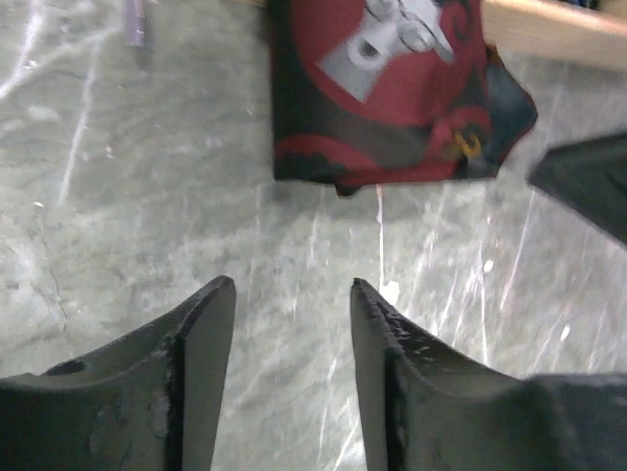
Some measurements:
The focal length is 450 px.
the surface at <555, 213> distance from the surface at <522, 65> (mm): 103
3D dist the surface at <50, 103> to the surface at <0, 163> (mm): 25
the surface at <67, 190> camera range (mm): 155
